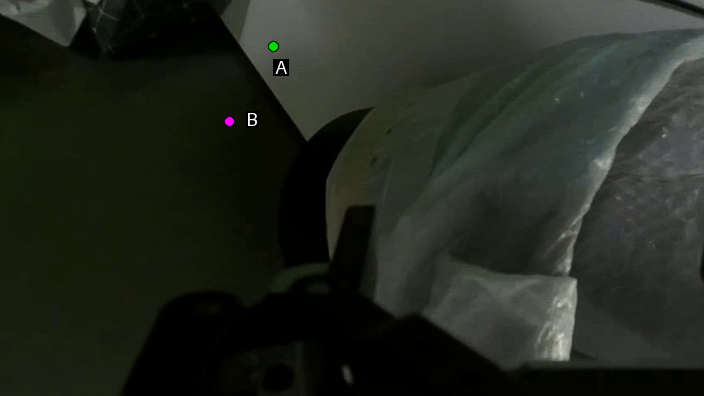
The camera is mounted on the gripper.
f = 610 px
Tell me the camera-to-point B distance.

0.630 meters.

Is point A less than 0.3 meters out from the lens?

No.

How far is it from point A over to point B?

0.088 meters.

